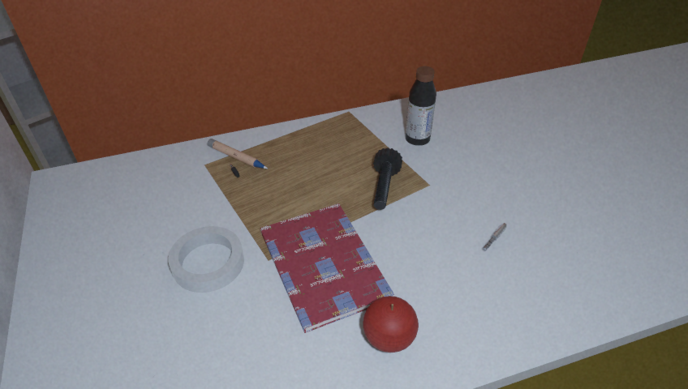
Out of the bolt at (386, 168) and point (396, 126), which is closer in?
the bolt at (386, 168)
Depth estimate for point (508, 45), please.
1.522 m
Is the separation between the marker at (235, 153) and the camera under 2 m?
yes
